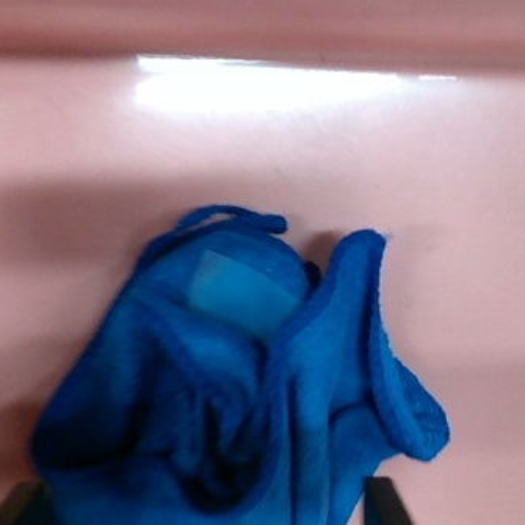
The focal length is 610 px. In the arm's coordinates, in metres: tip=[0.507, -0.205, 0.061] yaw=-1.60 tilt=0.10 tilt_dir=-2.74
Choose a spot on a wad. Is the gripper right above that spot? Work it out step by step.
Wad: at (226, 428)
Going straight down, the gripper lands at: (206, 431)
Gap right in the picture: about 0.007 m
Gap up in the picture: about 0.002 m
Picture right, in the arm's axes = (cos(yaw), sin(yaw)) = (cos(-1.60), sin(-1.60)) = (-0.029, -1.000)
Picture up, in the arm's axes = (-sin(yaw), cos(yaw)) = (1.000, -0.029)
Move = gap right * picture right + gap up * picture up = 0.007 * (-0.029, -1.000) + 0.002 * (1.000, -0.029) = (0.002, -0.007) m
Target = tip + move = (0.507, -0.205) + (0.002, -0.007) = (0.509, -0.212) m
Length of the move = sqrt(0.002^2 + (-0.007)^2) = 0.007 m
Lined up (within 0.02 m)? 0.007 < 0.02, so yes
